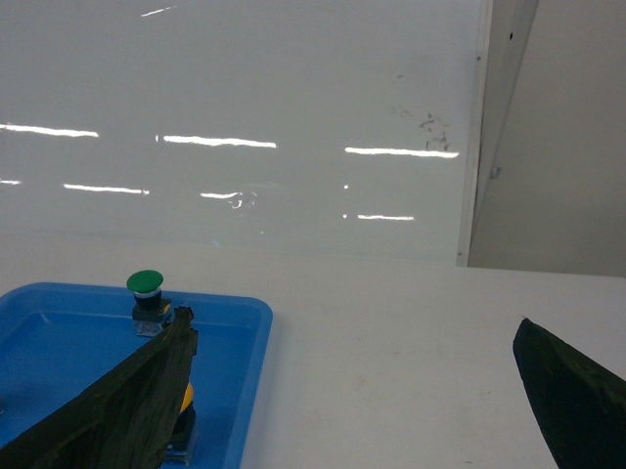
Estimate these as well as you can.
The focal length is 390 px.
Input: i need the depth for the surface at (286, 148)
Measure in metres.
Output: 0.642 metres
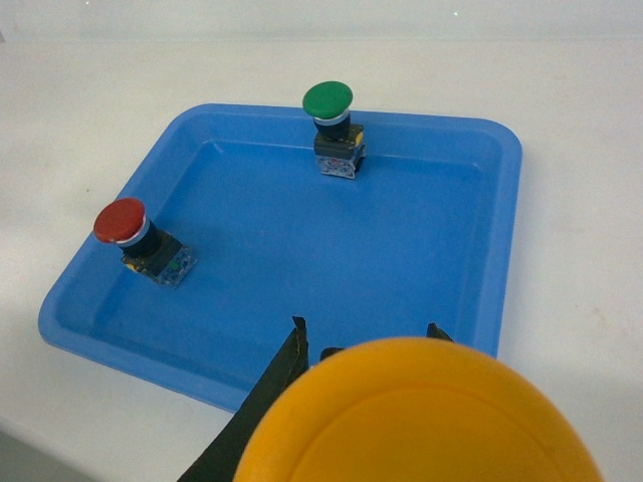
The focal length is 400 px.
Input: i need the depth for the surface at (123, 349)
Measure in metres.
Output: 0.274 metres
